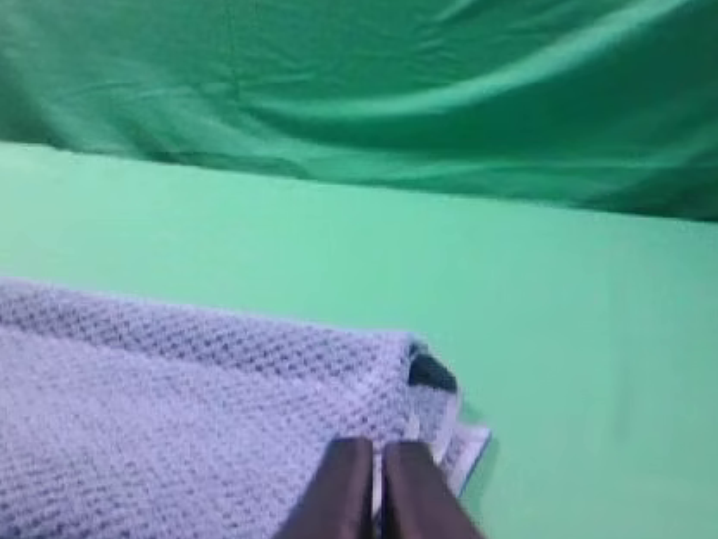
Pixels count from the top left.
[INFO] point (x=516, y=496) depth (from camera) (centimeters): 40
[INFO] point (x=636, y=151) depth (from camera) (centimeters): 71
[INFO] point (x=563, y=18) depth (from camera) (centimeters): 69
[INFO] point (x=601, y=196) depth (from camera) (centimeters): 74
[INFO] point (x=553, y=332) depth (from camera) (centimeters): 53
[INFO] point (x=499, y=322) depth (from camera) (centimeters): 54
